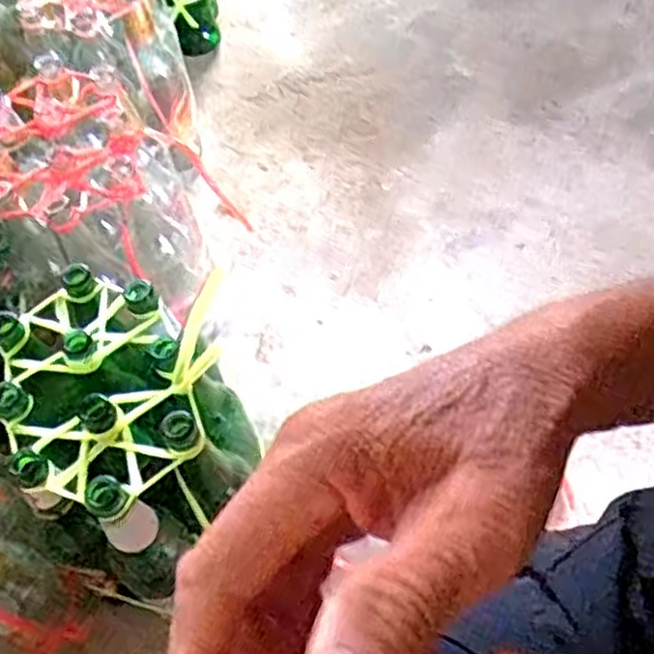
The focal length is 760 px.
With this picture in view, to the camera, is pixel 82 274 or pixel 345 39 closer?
pixel 82 274

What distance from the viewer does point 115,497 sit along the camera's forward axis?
0.561 m

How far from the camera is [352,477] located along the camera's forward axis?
0.211 meters

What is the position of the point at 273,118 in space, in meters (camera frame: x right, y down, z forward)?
(-0.083, -0.327, 1.185)

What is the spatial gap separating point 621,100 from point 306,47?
50.8 centimetres

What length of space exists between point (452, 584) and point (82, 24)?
0.871 metres

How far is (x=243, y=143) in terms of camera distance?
1150mm

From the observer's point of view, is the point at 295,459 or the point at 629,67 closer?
the point at 295,459

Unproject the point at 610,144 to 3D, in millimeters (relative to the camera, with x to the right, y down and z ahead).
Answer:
(408, -263, 1098)

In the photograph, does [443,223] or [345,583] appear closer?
[345,583]

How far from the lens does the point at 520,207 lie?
1033 mm

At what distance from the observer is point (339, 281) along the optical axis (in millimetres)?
982

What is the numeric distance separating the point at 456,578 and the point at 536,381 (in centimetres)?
6.9

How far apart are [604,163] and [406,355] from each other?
1.389ft

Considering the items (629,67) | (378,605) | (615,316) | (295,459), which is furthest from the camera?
(629,67)

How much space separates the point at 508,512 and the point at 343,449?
0.154 feet

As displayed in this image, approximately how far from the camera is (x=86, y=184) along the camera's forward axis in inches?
29.74

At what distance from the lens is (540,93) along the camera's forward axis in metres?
1.160

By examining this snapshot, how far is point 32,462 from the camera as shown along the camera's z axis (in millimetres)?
575

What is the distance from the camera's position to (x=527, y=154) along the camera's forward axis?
108.5 cm

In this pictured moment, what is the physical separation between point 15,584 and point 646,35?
117.8cm

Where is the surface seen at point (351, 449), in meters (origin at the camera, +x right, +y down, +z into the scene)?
(0.007, 0.034, 0.211)

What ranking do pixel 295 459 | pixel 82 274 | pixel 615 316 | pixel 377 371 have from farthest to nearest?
1. pixel 377 371
2. pixel 82 274
3. pixel 615 316
4. pixel 295 459
